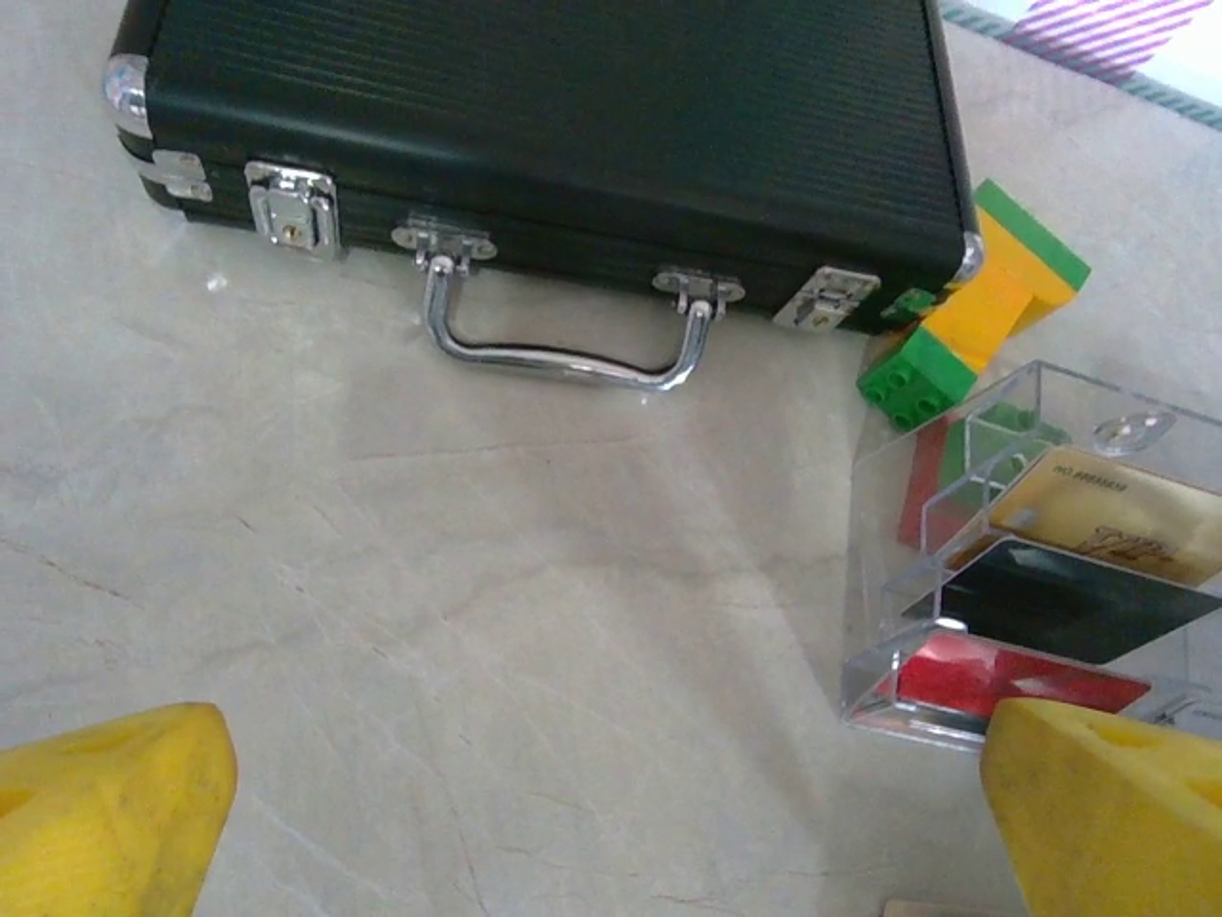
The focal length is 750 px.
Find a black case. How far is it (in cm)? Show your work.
Location: (753, 142)
Endpoints: (138, 166), (965, 166)
Apparent size = 965 - 138 = 827 px
Real size ≈ 28.9 cm
Depth = focal length · real size / apparent size = 750 · 28.9 / 827 = 26.2 cm
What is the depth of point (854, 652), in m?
0.276
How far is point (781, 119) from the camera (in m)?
0.268
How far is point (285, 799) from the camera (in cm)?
21.9
